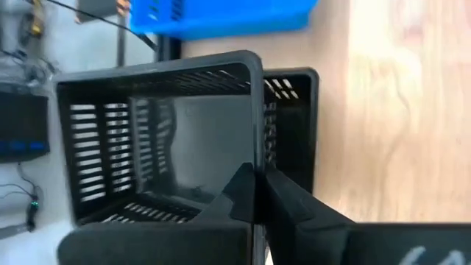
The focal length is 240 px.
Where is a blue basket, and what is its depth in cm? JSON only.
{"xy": [239, 22], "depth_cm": 17.1}
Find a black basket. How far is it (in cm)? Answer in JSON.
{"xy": [163, 118], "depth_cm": 19.2}
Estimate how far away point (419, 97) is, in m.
0.156
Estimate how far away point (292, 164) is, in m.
0.181
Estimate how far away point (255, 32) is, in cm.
19.9
